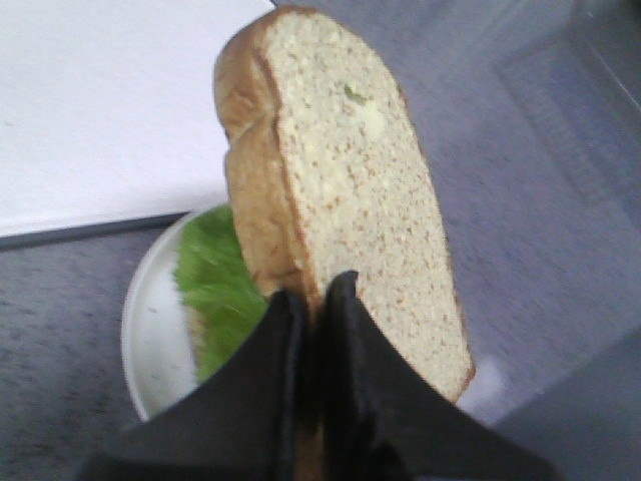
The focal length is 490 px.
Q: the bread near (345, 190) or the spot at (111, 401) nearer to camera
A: The bread near (345, 190).
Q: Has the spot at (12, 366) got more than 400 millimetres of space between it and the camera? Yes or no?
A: No.
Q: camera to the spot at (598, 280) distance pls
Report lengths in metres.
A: About 0.503 metres.
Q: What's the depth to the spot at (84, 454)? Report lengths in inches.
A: About 9.0 inches.
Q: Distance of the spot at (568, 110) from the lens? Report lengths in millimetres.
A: About 682 millimetres.
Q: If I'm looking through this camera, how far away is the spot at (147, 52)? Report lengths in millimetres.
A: About 364 millimetres.
